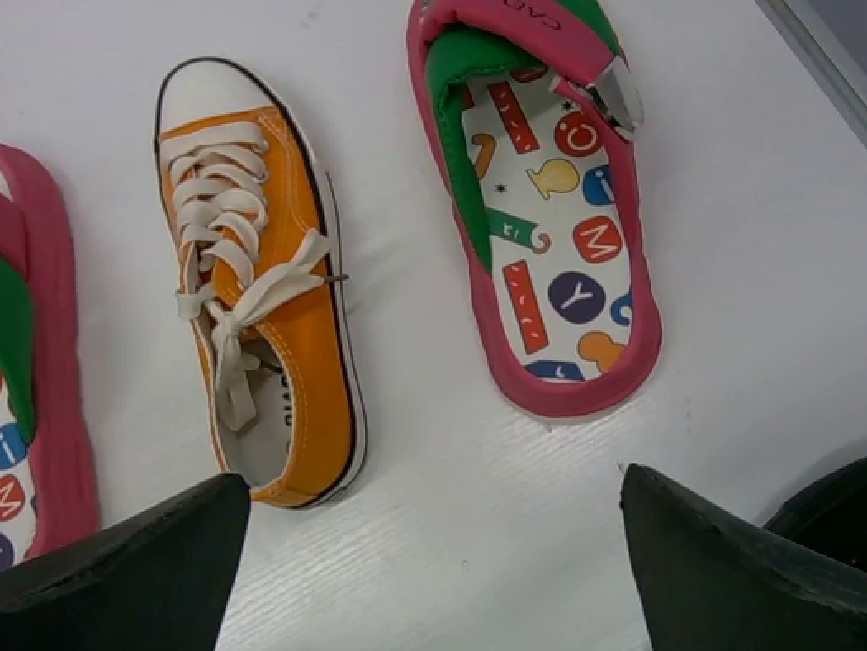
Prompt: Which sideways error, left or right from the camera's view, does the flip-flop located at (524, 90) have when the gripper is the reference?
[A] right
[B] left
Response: A

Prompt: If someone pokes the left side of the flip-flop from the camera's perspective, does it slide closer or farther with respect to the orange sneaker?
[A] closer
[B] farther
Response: B

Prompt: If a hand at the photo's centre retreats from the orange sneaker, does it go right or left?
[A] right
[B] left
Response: A

